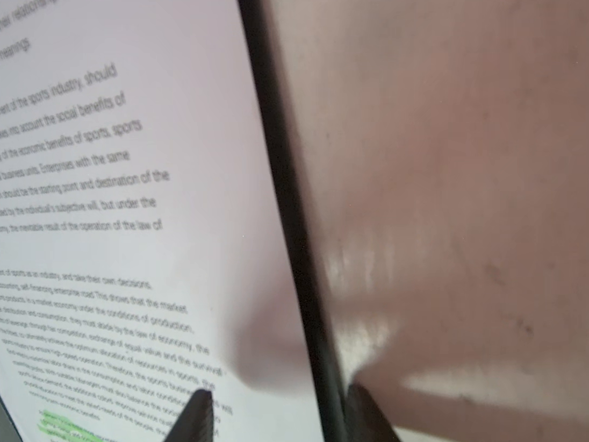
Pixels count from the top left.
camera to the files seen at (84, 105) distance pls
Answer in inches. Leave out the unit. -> 3.7
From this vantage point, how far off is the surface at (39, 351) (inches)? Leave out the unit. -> 6.7
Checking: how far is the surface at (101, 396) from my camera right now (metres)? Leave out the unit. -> 0.160
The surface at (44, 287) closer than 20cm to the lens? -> Yes.
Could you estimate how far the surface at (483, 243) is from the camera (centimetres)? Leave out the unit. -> 7.5
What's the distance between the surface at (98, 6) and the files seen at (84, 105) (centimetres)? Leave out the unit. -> 2.5
